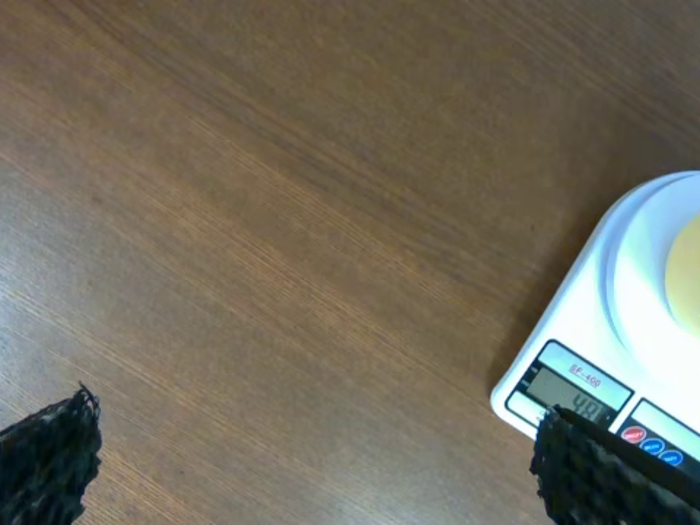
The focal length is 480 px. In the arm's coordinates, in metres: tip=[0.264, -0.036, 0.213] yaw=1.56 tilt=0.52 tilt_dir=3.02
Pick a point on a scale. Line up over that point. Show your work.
Scale: at (611, 363)
Where the gripper would land: (302, 334)
Gap right in the image ≈ 0.201 m
Gap up in the image ≈ -0.018 m
Image right, in the arm's axes = (cos(yaw), sin(yaw)) = (cos(1.56), sin(1.56)) = (0.011, 1.000)
Image up, in the arm's axes = (-sin(yaw), cos(yaw)) = (-1.000, 0.011)
Move = gap right · image right + gap up · image up = 0.201 · (0.011, 1.000) + (-0.018) · (-1.000, 0.011) = (0.020, 0.201) m
Goal = tip + move = (0.264, -0.036) + (0.020, 0.201) = (0.284, 0.165) m
Distance to move = √(0.020² + 0.201²) = 0.202 m
Lined up before the move (within 0.02 m)? 0.202 ≥ 0.02, so no
